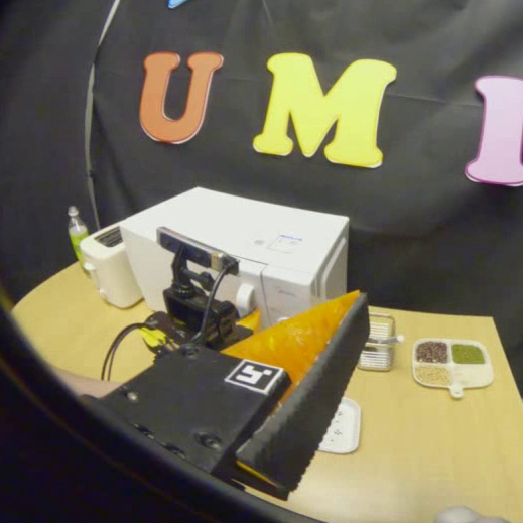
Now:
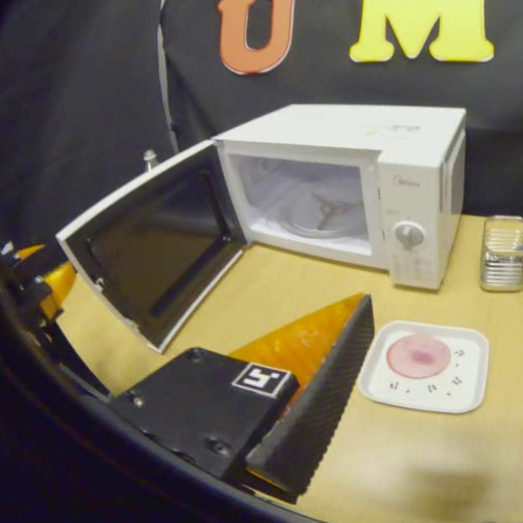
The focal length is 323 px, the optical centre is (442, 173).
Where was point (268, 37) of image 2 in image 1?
[184, 109]
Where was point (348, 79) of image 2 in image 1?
[250, 166]
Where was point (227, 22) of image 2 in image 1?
[149, 82]
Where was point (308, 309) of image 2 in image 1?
hidden
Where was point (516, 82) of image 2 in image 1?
[398, 191]
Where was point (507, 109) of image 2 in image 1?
[388, 216]
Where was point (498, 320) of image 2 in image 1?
[369, 392]
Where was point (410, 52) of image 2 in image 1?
[307, 151]
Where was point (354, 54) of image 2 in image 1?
[257, 145]
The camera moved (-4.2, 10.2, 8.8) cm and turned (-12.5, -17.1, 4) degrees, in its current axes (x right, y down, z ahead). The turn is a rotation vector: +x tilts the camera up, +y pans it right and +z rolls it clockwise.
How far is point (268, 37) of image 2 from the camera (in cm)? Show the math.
Same point in image 1: (184, 109)
Lens distortion: too large to triangulate
Depth by eye ~ 71.4 cm
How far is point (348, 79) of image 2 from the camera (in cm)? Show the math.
Same point in image 1: (250, 166)
Lens distortion: too large to triangulate
Depth by eye ~ 75.1 cm
